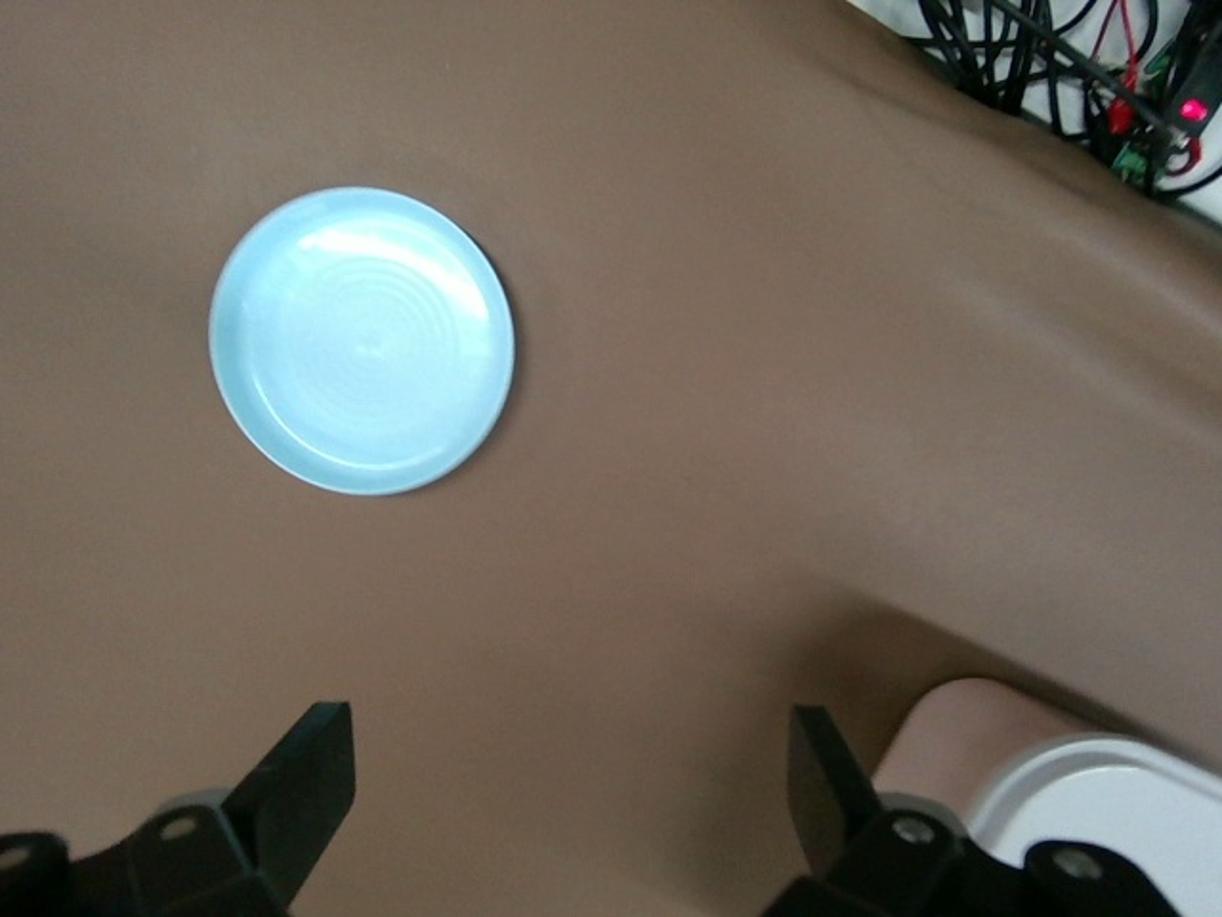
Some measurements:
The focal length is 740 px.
The span of the light blue plate @ column 363, row 329 from edge to edge is 185 millimeters.
The distance from the camera to the light blue plate @ column 363, row 329 is 463 millimeters.
